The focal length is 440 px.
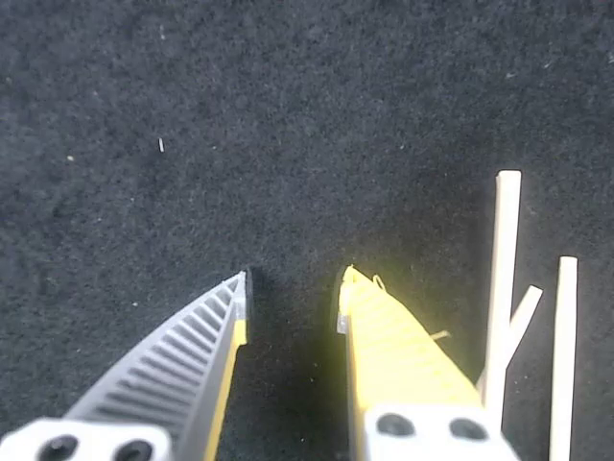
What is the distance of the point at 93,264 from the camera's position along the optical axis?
12.3cm

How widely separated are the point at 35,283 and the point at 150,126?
0.05 m

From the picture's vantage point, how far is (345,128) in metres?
0.12

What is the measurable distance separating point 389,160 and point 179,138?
0.06 meters

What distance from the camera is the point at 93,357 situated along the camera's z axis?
126mm

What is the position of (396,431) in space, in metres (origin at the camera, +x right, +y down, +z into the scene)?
(0.016, 0.034, 0.072)

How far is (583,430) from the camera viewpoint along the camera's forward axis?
15.1 centimetres

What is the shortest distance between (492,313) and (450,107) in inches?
2.50

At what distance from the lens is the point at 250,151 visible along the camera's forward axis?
0.389 feet

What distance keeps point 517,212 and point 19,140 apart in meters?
0.15

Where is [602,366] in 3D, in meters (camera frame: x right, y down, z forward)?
(0.104, 0.048, 0.148)

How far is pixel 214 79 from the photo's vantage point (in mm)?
122

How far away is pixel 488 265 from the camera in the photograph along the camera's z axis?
0.487 ft

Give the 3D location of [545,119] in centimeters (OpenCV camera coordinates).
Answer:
(8.1, -3.4, 14.3)

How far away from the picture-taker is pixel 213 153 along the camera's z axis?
118 mm

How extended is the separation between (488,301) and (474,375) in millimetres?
25

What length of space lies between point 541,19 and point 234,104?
102 millimetres

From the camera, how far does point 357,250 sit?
4.94 inches
